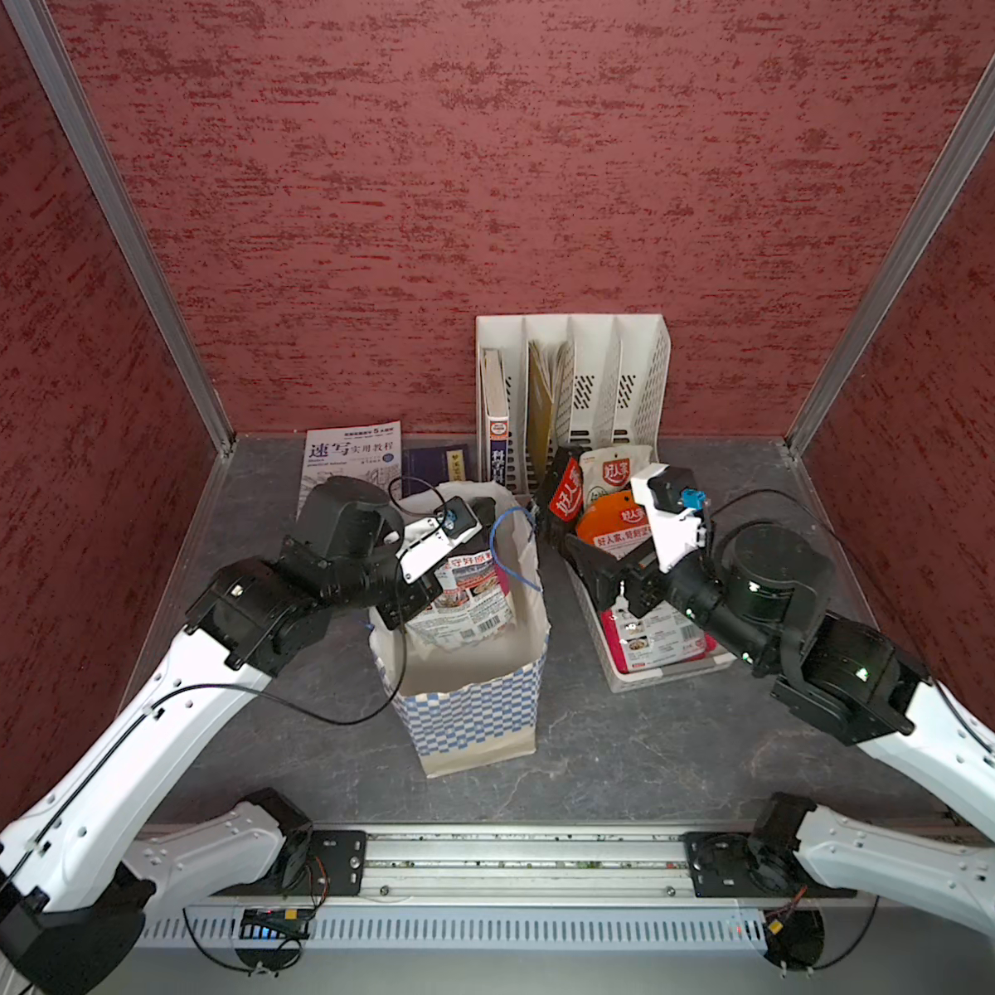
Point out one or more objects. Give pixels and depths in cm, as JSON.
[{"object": "dark blue book", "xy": [419, 467], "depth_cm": 117.1}, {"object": "blue white upright book", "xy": [497, 406], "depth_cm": 93.4}, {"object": "aluminium base rail", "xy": [410, 869], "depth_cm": 76.5}, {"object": "brown folders in organizer", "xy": [549, 388], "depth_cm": 98.6}]
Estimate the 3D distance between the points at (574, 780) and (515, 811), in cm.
9.0
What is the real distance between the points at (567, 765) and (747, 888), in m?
0.25
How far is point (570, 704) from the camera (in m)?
0.89
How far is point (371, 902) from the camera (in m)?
0.73
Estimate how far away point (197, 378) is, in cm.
112.4
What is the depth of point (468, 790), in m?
0.81
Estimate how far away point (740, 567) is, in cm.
44.1
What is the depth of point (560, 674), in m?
0.92
